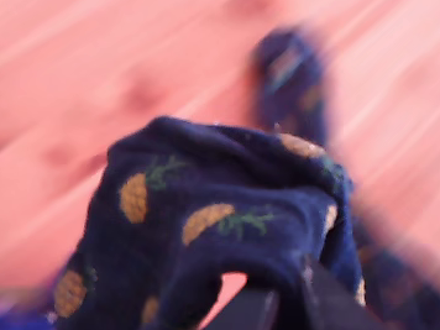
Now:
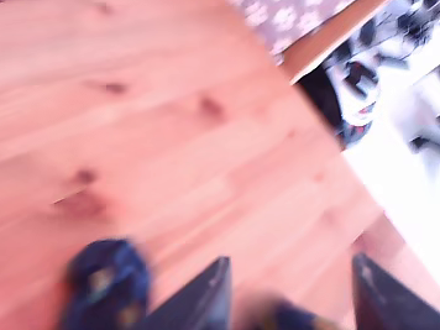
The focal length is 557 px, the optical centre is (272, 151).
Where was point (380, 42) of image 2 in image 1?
out of view
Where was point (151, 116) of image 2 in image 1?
out of view
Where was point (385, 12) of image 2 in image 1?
out of view
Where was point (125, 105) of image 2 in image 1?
out of view
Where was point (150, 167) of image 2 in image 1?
out of view
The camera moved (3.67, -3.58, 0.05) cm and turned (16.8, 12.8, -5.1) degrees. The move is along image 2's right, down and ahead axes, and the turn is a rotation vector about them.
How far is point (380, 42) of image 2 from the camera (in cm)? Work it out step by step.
Same point in image 1: out of view, so can't triangulate
Estimated depth ≈ 171.1 cm
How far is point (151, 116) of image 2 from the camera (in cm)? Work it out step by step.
Same point in image 1: out of view, so can't triangulate
Estimated depth ≈ 54.1 cm
